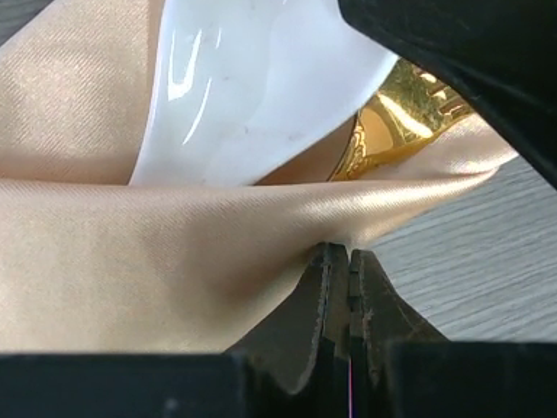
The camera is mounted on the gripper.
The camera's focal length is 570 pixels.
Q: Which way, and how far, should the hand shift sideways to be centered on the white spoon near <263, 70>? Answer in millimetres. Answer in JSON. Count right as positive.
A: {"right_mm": -17}
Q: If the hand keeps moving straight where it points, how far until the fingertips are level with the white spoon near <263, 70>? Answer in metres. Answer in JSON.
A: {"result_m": 0.016}
